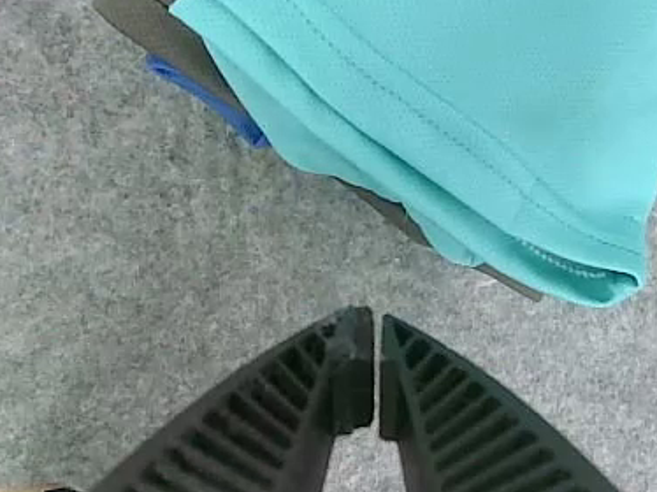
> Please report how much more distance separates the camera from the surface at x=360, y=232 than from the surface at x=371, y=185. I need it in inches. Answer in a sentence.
Compared with the surface at x=371, y=185, the surface at x=360, y=232 is farther from the lens by 3 in.
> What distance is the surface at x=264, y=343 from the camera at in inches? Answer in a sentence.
In camera coordinates, the surface at x=264, y=343 has a depth of 11 in.
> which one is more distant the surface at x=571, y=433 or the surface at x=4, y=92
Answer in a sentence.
Ranking the surface at x=571, y=433 and the surface at x=4, y=92 by depth, the farther comes out as the surface at x=571, y=433.
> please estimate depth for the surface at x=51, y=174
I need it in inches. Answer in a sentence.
Measured from the camera, the surface at x=51, y=174 is 10 in away.
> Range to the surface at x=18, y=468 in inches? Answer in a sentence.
From where the picture was taken, the surface at x=18, y=468 is about 11 in away.
